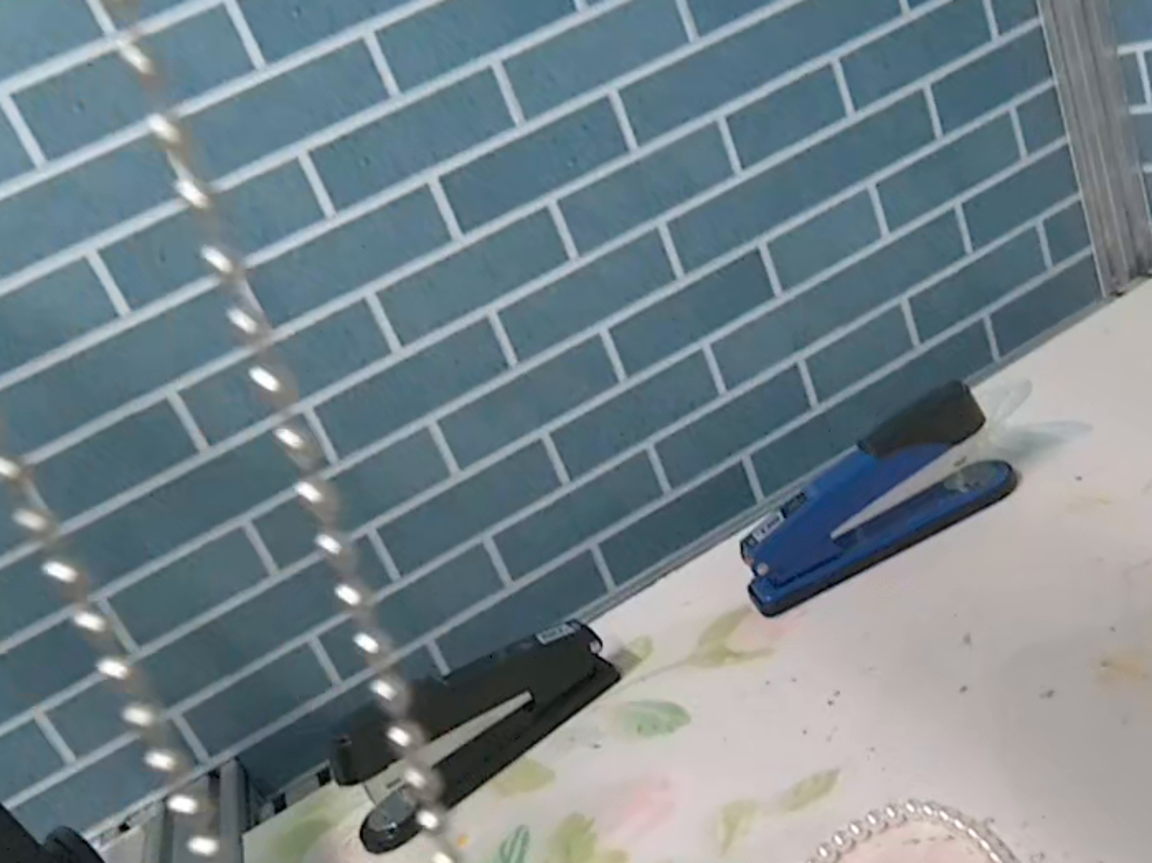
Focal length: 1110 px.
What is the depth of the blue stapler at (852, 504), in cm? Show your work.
Physical size ≈ 13.4 cm
Opposite edges: (748, 562), (968, 441)
Apparent size = √((968 − 748)² + (562 − 441)²) = 251 px
Depth = focal length × physical size ÷ apparent size = 1110 × 13.4 ÷ 251 = 59.3 cm
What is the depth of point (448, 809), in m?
0.560
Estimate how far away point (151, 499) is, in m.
0.660
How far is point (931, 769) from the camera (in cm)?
44.7
